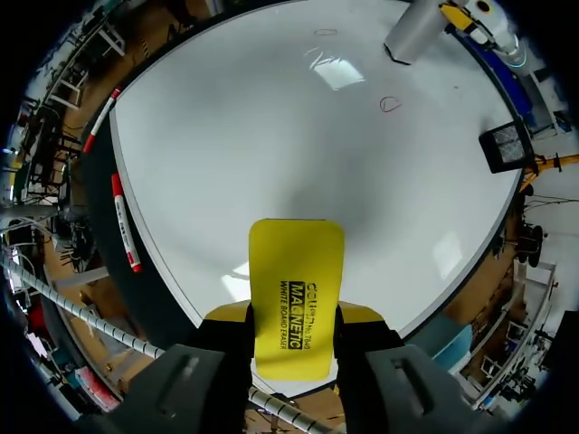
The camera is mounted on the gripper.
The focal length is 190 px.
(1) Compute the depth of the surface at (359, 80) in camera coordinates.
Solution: About 18.6 centimeters.
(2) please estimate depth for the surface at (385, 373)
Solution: Somewhere near 4.1 centimeters.
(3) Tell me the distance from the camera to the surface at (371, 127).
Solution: Estimated at 18.8 centimeters.
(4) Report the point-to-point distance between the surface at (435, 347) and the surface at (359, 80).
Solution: Looks like 42.2 centimeters.
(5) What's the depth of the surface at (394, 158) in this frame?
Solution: Around 18.9 centimeters.
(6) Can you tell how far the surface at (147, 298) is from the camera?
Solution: Roughly 18.9 centimeters.
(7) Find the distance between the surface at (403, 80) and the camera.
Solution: 18.7 centimeters from the camera.
